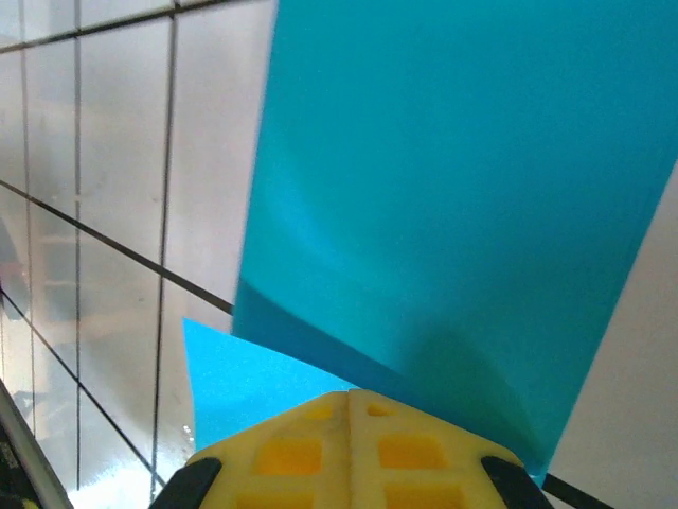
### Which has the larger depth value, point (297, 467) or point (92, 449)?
That would be point (92, 449).

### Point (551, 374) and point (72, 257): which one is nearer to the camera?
point (551, 374)

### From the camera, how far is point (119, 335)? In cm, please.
That's 21.2cm.

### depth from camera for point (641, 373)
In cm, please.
7.0cm, roughly.

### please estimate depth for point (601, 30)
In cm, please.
It's 6.9cm away.

